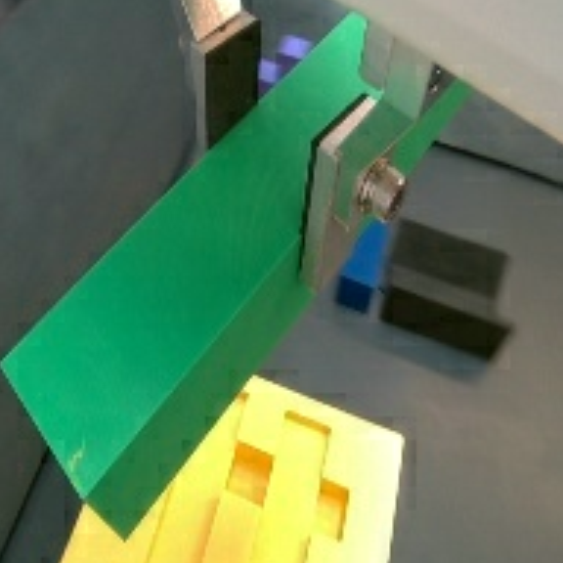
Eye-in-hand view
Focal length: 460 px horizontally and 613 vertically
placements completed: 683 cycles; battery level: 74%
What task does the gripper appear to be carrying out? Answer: Picking up or placing a block
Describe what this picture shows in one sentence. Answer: A gripper holds a long green block above a grey surface, with a yellow board with rectangular recesses below it and blue, black and purple pieces nearby.
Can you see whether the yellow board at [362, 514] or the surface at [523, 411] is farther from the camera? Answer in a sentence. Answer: Looking at the yellow board at [362, 514] and the surface at [523, 411], the one further back is the surface at [523, 411].
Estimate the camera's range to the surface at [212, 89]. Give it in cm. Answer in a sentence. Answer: The distance between the lens and the surface at [212, 89] is 14.5 centimetres.
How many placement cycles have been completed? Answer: 683 placement cycles have been completed.
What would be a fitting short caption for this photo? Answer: Gripper holding a green block
